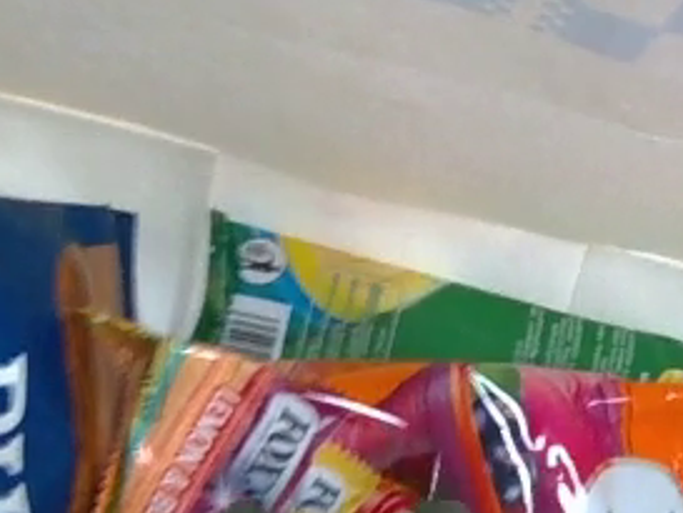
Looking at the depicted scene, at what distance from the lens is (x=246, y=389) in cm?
19.1

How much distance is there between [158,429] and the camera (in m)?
0.190

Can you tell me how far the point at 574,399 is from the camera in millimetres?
196

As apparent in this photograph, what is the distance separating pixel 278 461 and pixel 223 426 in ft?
0.042

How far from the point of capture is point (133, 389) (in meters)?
0.191

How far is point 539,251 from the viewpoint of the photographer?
228 mm

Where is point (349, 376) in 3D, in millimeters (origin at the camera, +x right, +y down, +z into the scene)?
(1, 24, 193)

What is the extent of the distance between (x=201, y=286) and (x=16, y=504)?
0.218 feet

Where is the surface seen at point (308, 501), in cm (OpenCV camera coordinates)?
(-0.6, 4.8, 19.1)

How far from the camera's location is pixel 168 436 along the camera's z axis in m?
0.190

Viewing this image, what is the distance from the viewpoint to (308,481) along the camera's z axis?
191mm

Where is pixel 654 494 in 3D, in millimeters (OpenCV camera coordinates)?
(64, 49, 196)

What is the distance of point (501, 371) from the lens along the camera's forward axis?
196 mm

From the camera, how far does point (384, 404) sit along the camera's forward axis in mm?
192
